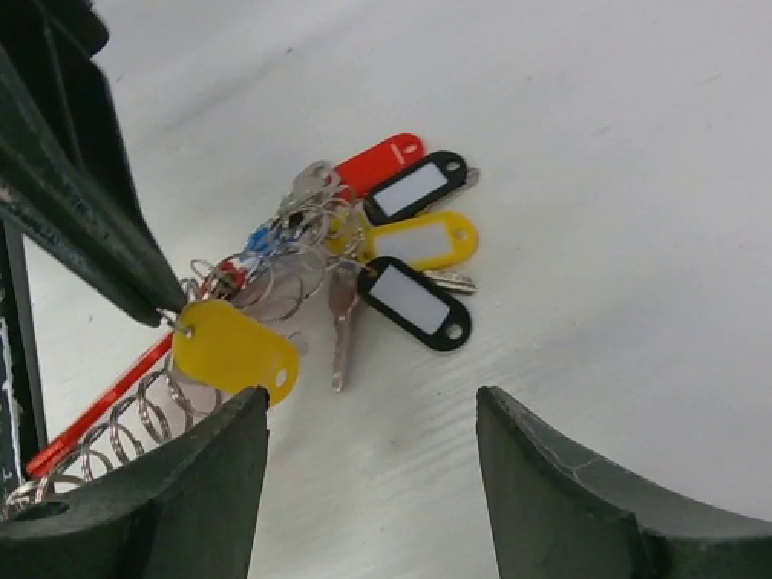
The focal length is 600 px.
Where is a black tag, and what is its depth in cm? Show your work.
Position in the image: (395, 290)
Edge pixels: (365, 268), (466, 340)
Apparent span = √((466 − 365)² + (340 − 268)²) = 124 px
True span ≈ 5.1 cm
Depth = focal length × true span ÷ apparent span = 600 × 5.1 ÷ 124 = 24.7 cm
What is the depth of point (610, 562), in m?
0.065
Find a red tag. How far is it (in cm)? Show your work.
Position in the image: (371, 167)
Edge pixels: (345, 184), (419, 139)
Apparent span = √((419 − 345)² + (184 − 139)²) = 87 px
True span ≈ 3.8 cm
Depth = focal length × true span ÷ apparent span = 600 × 3.8 ÷ 87 = 26.2 cm
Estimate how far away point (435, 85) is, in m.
0.278
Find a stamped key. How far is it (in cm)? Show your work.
Position in the image: (343, 296)
Edge pixels: (344, 264), (344, 385)
Apparent span = 385 − 264 = 121 px
True span ≈ 5.1 cm
Depth = focal length × true span ÷ apparent span = 600 × 5.1 ÷ 121 = 25.3 cm
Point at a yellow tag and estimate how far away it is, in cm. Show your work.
Position in the image: (228, 351)
Edge pixels: (218, 388), (252, 318)
Apparent span = √((252 − 218)² + (388 − 318)²) = 78 px
True span ≈ 2.1 cm
Depth = focal length × true span ÷ apparent span = 600 × 2.1 ÷ 78 = 16.2 cm
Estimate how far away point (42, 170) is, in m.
0.124
